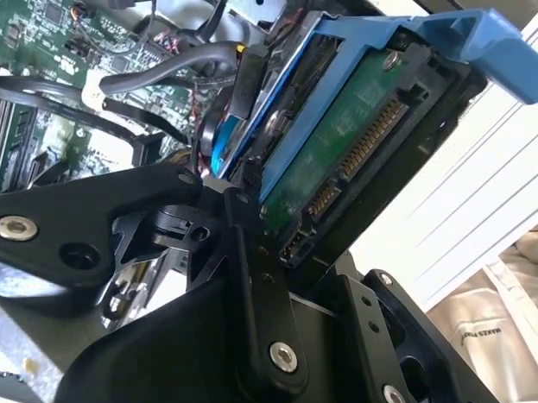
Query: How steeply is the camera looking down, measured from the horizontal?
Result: about 59 deg
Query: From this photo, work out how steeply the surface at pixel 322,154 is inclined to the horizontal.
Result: about 83 deg
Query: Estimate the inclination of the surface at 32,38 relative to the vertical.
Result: about 88 deg
